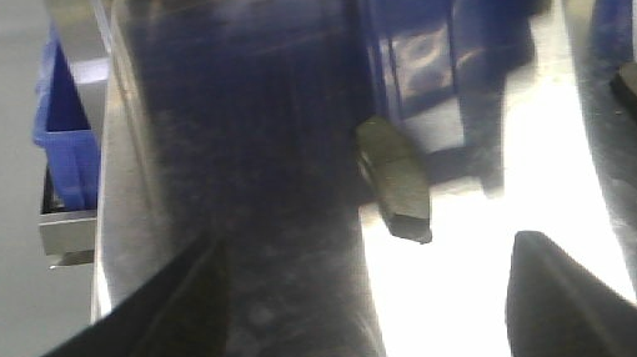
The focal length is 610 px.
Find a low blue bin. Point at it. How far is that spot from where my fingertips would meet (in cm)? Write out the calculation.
Where the fingertips would meet: pixel (371, 271), depth ≈ 12.0 cm
Low blue bin: pixel (63, 132), depth ≈ 85.4 cm
Forward = object depth − fingertip depth = 85.4 − 12.0 = 73.4 cm
Right of the fingertips ≈ -42.4 cm
Down from the fingertips ≈ -1.0 cm
Distance = √(forward² + right² + down²) = √(73.4² + (-42.4)² + (-1.0)²) = 84.8 cm
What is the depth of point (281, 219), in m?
0.389
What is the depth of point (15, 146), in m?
1.510
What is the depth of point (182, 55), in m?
0.524
